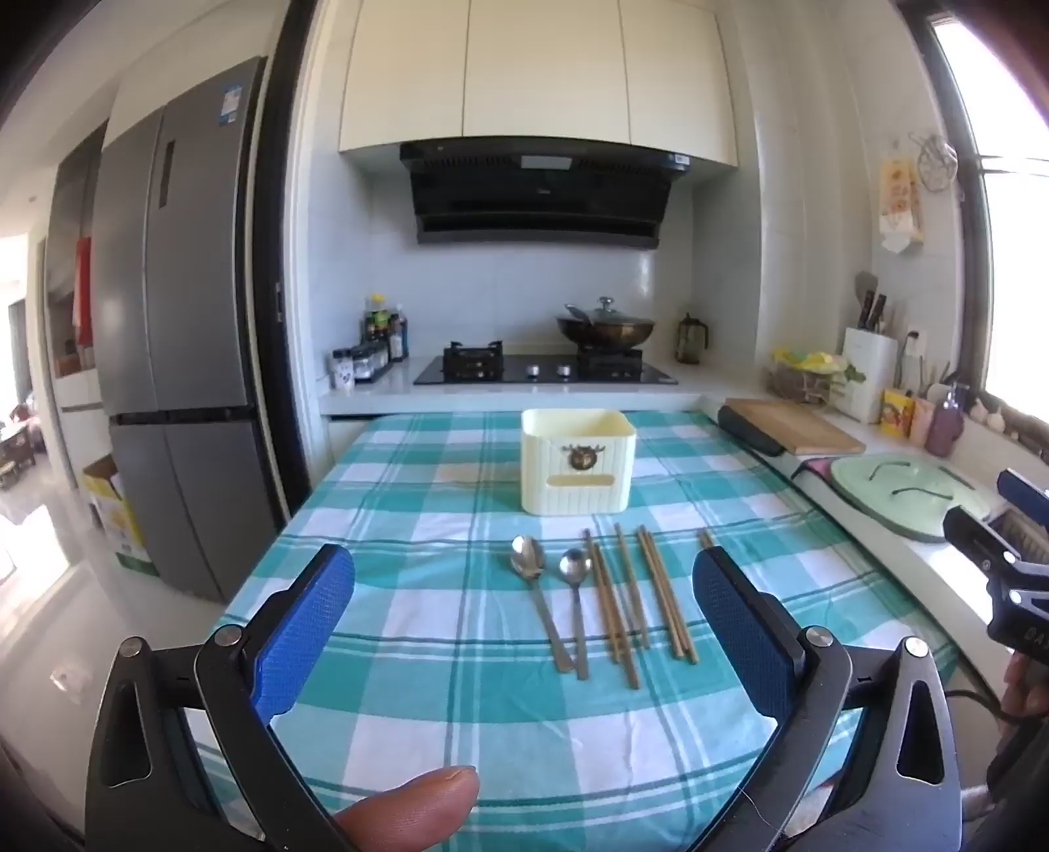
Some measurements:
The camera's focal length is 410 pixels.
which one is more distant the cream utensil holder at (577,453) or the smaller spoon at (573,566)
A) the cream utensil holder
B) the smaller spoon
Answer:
A
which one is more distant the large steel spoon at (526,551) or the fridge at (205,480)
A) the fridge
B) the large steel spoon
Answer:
A
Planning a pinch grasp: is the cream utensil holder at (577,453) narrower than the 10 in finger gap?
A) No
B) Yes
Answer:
B
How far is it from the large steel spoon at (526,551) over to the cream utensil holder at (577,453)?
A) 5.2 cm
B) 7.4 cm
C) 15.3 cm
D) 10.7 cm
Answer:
C
